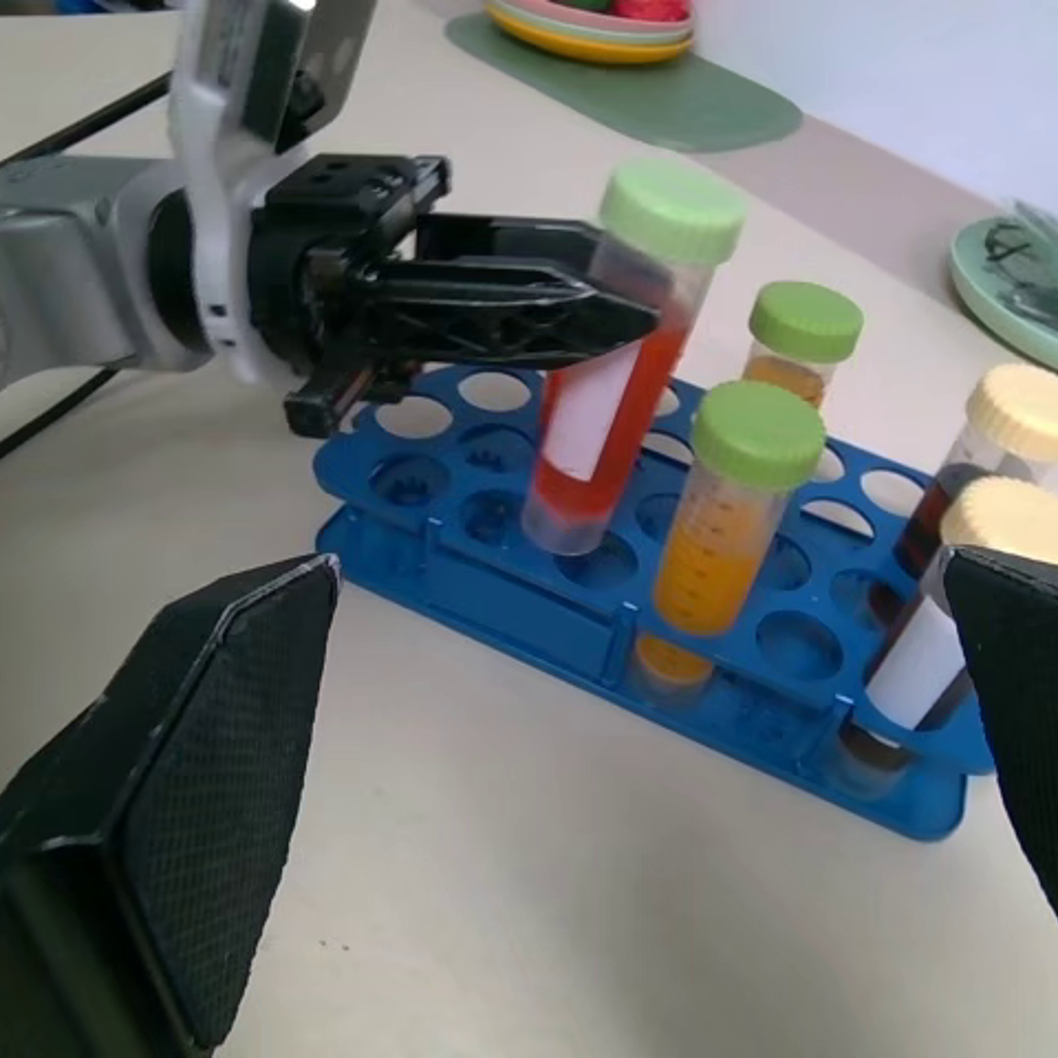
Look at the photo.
- Please check if the green cap @ <759, 435>'s width goes beyond 2in.
1) No
2) Yes
- 1) No
- At what distance from the camera does the cream cap @ <1023, 406> appear?
1) 16.5in
2) 27.5in
3) 9.9in
4) 45.8in
- 3) 9.9in
- Can you tell how far the green cap @ <759, 435> is from the camera?
1) 1.9in
2) 8.8in
3) 18.7in
4) 4.1in
- 2) 8.8in
